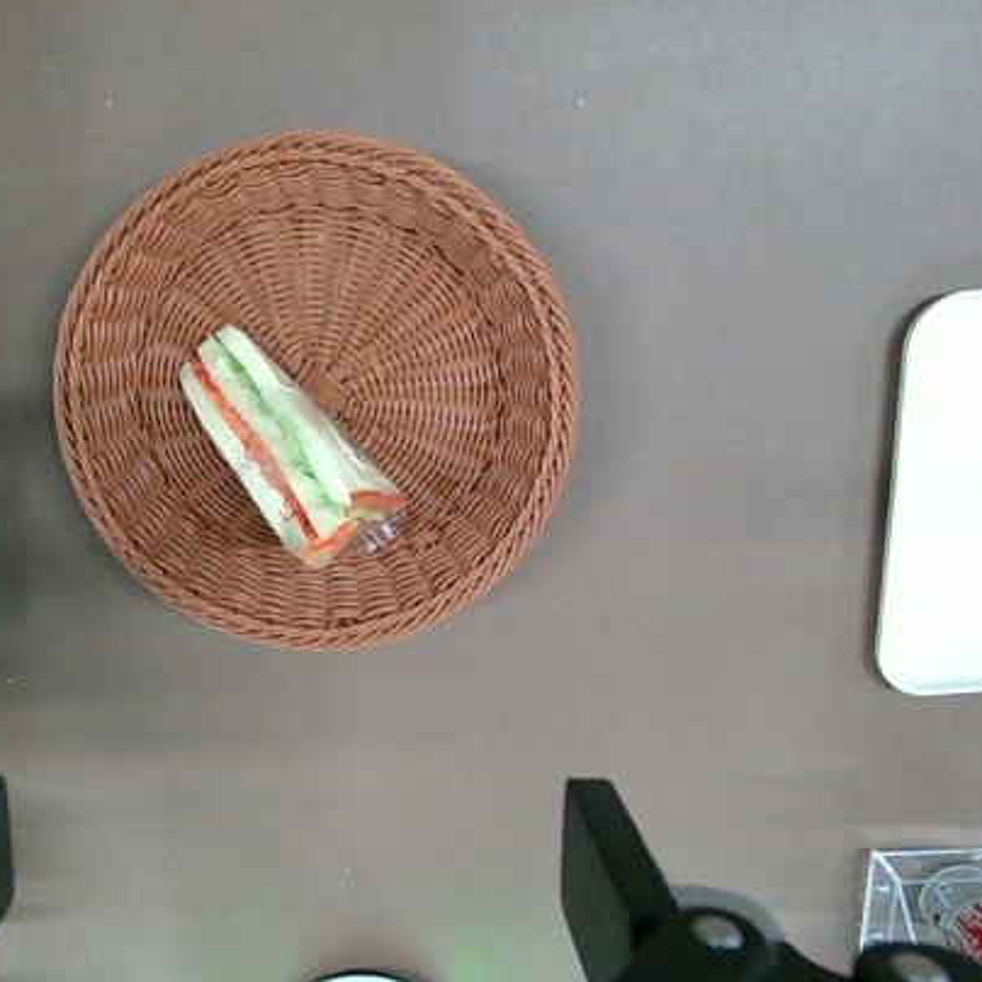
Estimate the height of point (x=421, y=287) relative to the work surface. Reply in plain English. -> Point (x=421, y=287) is 1.7 cm above the work surface.
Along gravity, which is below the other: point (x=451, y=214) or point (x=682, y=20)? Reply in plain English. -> The one that's lower is point (x=682, y=20).
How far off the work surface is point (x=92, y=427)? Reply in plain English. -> Measured up from the work surface, point (x=92, y=427) is at 4.6 cm.
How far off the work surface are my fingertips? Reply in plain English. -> To bring its tips level with the work surface, the hand must descend 43.4 cm.
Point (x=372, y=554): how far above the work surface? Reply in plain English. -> Relative to the work surface, the height of point (x=372, y=554) is 1.5 cm.
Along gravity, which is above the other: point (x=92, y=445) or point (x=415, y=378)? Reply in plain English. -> Of point (x=92, y=445) and point (x=415, y=378), point (x=92, y=445) is higher.
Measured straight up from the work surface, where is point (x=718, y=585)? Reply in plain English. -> Point (x=718, y=585) is 0.0 cm above the work surface.
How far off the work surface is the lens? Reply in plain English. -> The lens's height over the work surface is 57.5 cm.
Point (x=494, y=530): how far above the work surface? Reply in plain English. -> Relative to the work surface, the height of point (x=494, y=530) is 4.3 cm.
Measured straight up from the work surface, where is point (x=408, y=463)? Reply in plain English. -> Relative to the work surface, the height of point (x=408, y=463) is 1.5 cm.
